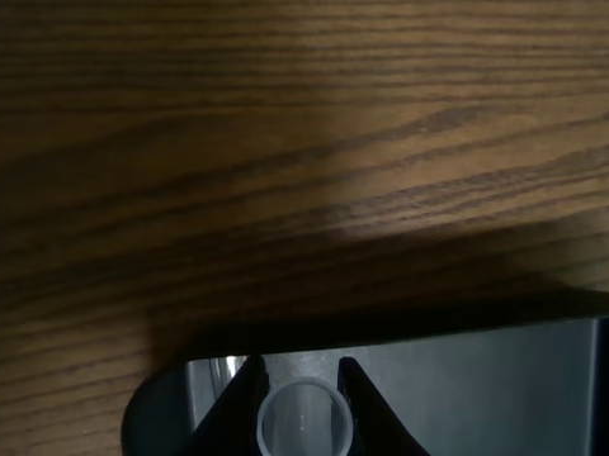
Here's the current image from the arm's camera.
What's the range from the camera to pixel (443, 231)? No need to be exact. 15 cm
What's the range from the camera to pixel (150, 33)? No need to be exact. 13 cm
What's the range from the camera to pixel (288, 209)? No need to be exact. 15 cm
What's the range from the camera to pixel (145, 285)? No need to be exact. 14 cm
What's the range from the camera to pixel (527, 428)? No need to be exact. 17 cm
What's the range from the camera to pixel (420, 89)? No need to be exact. 15 cm
